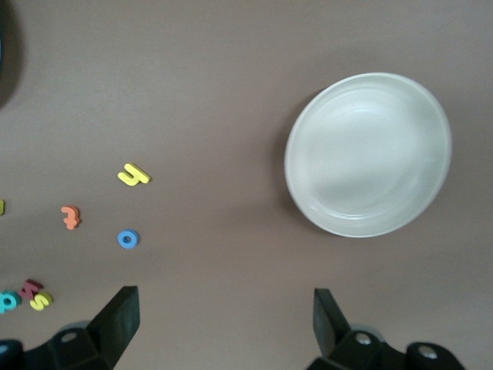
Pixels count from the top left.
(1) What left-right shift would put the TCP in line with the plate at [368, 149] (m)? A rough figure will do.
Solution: Roughly 0.16 m to the right for the plate at [368, 149].
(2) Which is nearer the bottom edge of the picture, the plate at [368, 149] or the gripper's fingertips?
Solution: The gripper's fingertips are closer to the bottom edge than the plate at [368, 149].
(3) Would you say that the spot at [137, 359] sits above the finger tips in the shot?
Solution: No.
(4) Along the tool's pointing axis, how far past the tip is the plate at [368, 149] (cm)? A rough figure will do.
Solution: 22 cm more.
